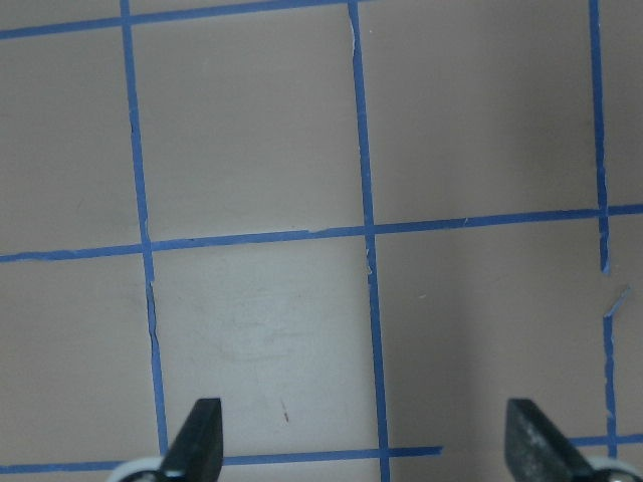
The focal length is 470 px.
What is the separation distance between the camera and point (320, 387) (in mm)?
502

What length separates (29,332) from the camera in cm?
51.4

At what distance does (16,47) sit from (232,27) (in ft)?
0.77

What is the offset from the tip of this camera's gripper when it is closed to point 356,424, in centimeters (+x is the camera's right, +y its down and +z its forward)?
(2.2, 13.8, 34.2)

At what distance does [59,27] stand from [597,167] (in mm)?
583

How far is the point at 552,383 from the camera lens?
0.49m

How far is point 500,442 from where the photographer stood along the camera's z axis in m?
0.50

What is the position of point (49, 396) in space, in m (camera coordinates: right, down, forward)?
(-0.305, 0.171, 0.517)

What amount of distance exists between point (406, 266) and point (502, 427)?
0.656 feet

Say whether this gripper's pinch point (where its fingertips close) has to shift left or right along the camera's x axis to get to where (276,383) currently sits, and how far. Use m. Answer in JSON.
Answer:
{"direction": "left", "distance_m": 0.064}

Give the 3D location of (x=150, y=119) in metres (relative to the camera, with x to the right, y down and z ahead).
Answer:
(-0.185, -0.131, 0.496)

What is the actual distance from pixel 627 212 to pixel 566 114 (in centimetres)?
11.9

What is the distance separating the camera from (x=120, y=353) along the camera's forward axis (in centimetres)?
51.1

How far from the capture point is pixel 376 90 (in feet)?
1.59

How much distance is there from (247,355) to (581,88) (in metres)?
0.45

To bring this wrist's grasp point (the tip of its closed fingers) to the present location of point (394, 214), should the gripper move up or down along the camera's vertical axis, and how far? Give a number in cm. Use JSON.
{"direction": "up", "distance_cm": 8.7}

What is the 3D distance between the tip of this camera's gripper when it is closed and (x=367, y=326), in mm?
340

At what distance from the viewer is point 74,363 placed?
51.4 cm

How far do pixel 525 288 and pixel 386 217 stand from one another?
164 mm

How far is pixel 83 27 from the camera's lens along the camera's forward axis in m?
0.49

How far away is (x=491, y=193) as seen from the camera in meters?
0.48

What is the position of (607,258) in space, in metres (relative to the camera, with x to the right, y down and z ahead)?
(0.293, 0.016, 0.482)

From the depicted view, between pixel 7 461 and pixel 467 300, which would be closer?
pixel 467 300

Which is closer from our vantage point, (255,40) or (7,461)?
(255,40)
